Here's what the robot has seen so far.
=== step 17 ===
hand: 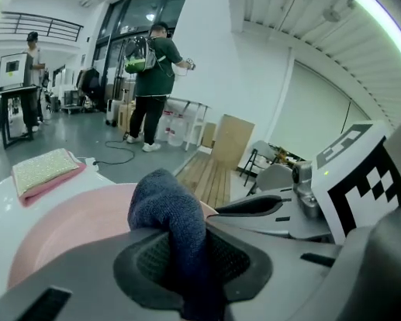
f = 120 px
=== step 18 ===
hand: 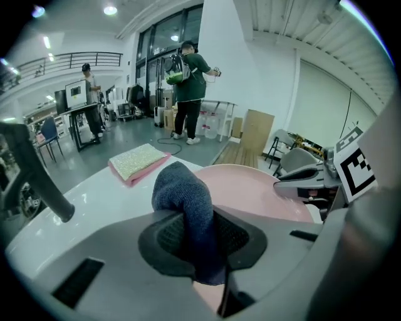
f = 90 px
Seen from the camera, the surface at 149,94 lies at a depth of 11 ft.
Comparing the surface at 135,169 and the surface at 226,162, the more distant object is the surface at 226,162.
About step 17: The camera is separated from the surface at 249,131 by 7 ft.
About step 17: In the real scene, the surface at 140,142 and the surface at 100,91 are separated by 10 ft, point to point.
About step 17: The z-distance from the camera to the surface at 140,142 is 5 ft.
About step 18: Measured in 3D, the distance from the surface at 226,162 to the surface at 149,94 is 14 ft.
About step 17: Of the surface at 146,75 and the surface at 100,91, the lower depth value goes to the surface at 146,75.
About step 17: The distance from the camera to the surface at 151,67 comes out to 3 ft.
